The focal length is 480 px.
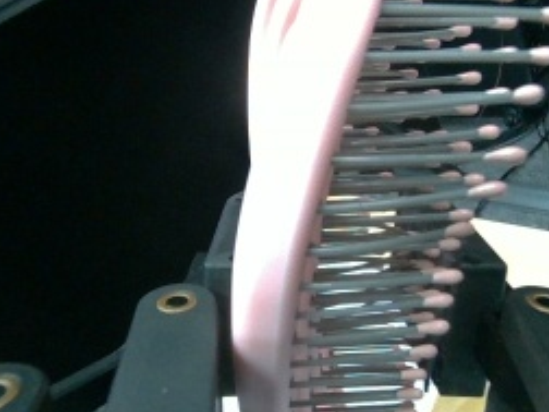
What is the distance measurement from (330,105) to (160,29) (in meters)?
1.147

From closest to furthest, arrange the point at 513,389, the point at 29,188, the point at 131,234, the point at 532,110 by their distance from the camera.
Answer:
the point at 513,389, the point at 29,188, the point at 131,234, the point at 532,110

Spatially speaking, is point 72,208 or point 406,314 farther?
point 72,208

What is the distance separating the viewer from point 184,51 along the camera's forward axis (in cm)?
115.0

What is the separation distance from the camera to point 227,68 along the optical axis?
1.233 metres

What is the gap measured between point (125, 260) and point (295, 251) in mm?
1165

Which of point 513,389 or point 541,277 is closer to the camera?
point 513,389

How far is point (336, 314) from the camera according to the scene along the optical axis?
0.250 feet

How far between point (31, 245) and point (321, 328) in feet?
3.558

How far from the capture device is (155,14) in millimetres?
1086

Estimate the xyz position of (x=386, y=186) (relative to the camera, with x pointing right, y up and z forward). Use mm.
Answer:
(18, 3, 74)

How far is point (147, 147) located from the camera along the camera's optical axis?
114.2 cm

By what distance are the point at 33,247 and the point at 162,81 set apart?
470 millimetres

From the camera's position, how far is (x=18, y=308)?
1.031 metres

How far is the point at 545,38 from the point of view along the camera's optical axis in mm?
1475

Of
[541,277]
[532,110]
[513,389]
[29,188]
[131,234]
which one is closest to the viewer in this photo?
[513,389]

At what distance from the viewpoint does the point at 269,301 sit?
2.61 inches

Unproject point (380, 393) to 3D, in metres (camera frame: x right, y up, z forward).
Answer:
(0.018, -0.033, 0.082)

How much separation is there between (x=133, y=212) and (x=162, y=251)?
134mm

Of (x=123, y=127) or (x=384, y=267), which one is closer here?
(x=384, y=267)

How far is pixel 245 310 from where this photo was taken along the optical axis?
0.222ft

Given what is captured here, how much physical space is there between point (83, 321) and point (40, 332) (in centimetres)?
9.5

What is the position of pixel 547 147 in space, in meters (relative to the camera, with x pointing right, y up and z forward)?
(0.805, 0.173, 1.364)
